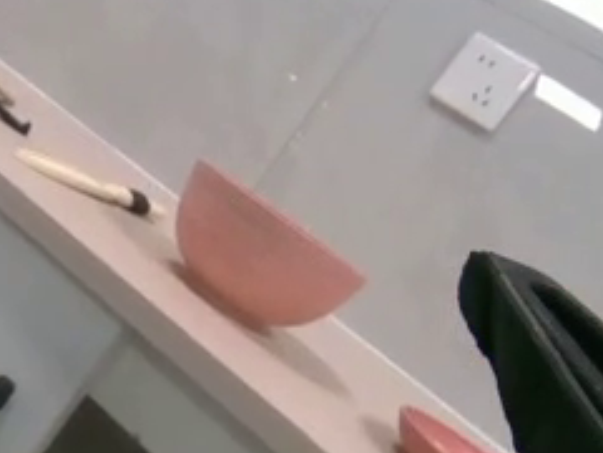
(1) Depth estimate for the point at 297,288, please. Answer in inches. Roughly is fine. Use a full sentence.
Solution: The point at 297,288 has a depth from the camera of 22 inches.
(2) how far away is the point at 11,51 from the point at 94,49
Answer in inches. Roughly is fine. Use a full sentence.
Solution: A straight line from the point at 94,49 to the point at 11,51 would be 6 inches long.
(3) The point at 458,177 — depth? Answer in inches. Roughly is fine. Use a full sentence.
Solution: Along the camera's viewing axis, the point at 458,177 is 41 inches out.
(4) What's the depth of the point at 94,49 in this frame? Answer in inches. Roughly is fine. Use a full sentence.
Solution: The point at 94,49 appears at a camera distance of 46 inches.
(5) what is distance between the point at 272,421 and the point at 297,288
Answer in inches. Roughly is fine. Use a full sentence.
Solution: The vector from the point at 272,421 to the point at 297,288 has a length of 5 inches.
